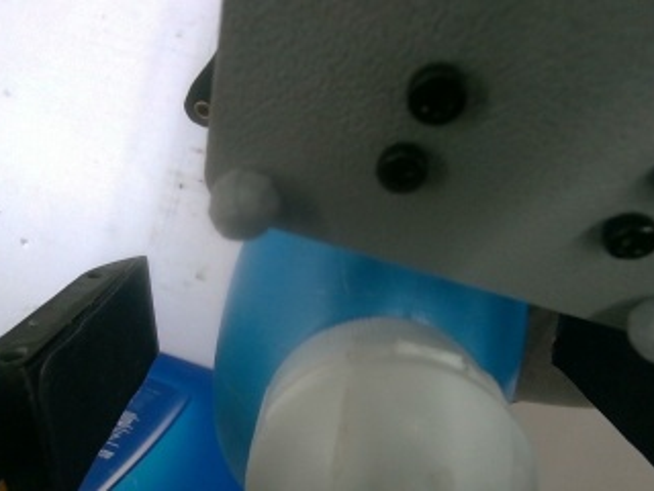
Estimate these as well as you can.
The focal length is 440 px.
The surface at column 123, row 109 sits 34.1 centimeters from the camera.
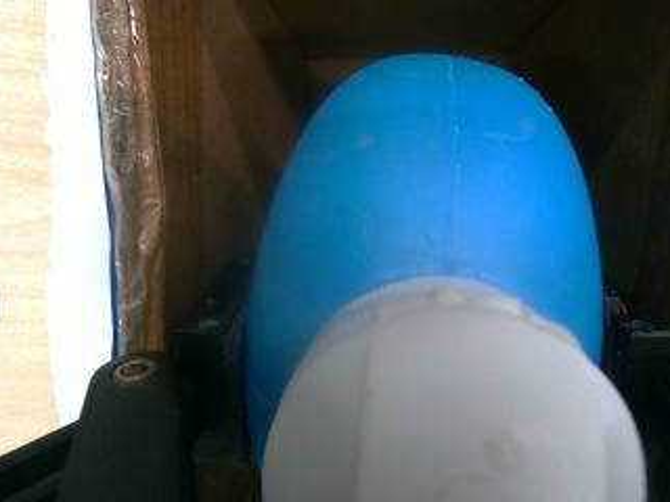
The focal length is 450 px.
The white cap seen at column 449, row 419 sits 5.0 centimeters from the camera.
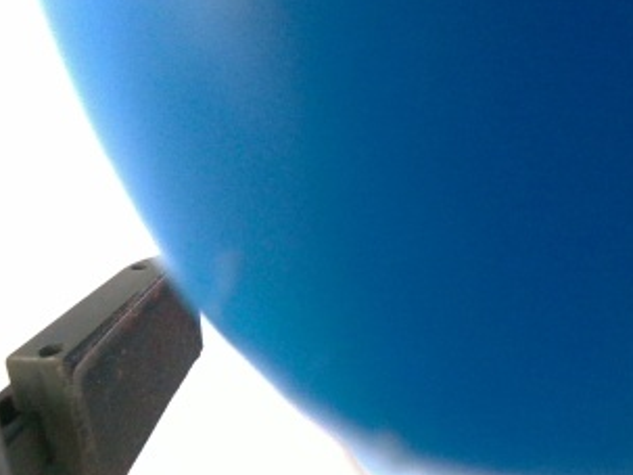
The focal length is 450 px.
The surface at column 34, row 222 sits 21.0 centimeters from the camera.
